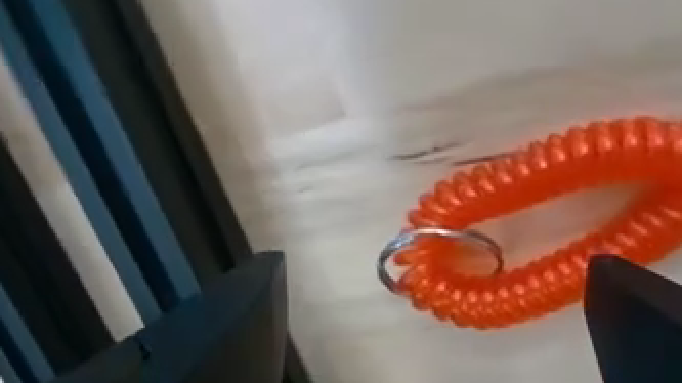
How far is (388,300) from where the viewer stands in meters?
0.148

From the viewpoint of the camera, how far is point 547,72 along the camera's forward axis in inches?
4.47

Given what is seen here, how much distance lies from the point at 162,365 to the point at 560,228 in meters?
0.081

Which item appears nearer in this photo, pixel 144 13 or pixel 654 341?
pixel 654 341

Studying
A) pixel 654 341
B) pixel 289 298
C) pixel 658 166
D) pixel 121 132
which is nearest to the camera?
pixel 654 341

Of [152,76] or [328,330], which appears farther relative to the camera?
[328,330]

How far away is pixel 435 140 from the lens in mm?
127

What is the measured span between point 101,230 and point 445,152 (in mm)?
73

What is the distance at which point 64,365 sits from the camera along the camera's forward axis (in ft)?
0.565

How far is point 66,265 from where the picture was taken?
0.176 metres

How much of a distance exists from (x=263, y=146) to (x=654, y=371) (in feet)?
0.287

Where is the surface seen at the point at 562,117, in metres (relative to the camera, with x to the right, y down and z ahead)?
(0.040, -0.013, 0.116)

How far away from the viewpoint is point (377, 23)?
12.1cm

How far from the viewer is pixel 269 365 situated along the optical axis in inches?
3.84

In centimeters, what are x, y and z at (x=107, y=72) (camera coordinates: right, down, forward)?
(-4.3, -2.2, 12.6)

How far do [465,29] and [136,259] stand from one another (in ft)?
0.268

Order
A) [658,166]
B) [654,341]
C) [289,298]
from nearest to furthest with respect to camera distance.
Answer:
[654,341] → [658,166] → [289,298]

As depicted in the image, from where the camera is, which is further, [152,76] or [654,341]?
[152,76]

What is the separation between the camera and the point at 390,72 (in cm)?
12.4

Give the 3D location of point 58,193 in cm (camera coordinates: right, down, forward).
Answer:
(-7.0, 0.0, 16.8)

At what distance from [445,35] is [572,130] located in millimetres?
28

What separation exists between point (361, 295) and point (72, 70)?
0.076 meters

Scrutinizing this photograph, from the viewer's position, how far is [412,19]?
118mm
